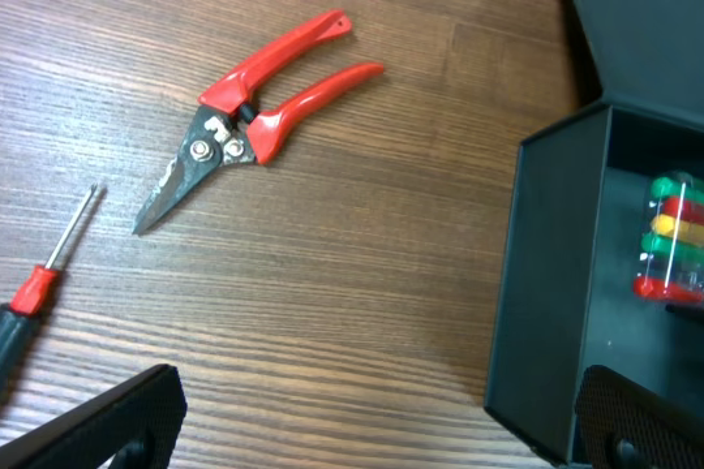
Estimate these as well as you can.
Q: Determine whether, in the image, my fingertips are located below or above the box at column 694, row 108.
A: below
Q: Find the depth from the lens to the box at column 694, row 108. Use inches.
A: around 8.8 in
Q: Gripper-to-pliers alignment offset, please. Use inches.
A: left: 3.3 in, then up: 0.7 in
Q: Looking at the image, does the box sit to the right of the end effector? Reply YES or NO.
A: YES
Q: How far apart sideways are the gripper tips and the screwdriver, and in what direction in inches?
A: left: 7.2 in
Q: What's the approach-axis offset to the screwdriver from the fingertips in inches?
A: around 3.8 in
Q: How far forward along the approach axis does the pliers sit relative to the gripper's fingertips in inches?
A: around 6.6 in
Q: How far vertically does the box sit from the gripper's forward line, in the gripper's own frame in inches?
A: up: 1.4 in
